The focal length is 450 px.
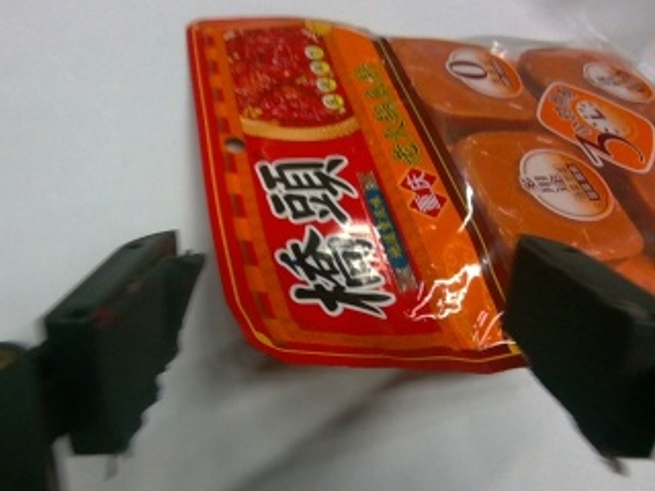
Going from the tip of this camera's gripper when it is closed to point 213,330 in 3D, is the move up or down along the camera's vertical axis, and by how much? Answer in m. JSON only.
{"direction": "down", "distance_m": 0.022}

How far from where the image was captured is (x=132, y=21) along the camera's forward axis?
20.3 centimetres

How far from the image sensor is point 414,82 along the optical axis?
19.0 centimetres

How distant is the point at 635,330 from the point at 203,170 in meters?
0.125

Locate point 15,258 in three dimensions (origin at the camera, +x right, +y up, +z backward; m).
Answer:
(-0.090, -0.004, -0.123)

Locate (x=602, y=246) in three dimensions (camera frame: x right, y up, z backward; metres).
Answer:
(0.094, 0.000, -0.158)

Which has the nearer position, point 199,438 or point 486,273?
point 199,438

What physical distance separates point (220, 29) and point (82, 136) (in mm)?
88

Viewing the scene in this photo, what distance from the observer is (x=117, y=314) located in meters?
0.065

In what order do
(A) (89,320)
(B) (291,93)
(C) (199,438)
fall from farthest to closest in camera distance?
(B) (291,93)
(C) (199,438)
(A) (89,320)

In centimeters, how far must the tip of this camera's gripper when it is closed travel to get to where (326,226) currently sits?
3.4

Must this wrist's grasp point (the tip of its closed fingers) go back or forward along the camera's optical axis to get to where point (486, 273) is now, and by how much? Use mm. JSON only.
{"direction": "forward", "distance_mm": 30}

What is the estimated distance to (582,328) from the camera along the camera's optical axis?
0.076 meters

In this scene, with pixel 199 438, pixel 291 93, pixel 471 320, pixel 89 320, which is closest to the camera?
pixel 89 320

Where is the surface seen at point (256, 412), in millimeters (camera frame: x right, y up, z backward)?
(-19, -44, -117)

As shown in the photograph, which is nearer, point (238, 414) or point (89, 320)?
point (89, 320)

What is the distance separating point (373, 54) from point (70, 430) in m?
0.187

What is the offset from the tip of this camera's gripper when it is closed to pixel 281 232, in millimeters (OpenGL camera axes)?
(-18, 6, -26)

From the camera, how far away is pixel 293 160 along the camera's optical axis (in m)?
0.160

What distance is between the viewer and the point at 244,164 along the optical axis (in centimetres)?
15.4

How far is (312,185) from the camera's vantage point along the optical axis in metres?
0.155

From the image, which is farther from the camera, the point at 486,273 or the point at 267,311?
the point at 486,273

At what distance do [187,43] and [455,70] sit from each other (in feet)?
0.396

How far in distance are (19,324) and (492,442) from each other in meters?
0.135

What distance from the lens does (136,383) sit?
0.234ft

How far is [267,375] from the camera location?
12.3cm

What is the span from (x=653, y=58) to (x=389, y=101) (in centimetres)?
22.9
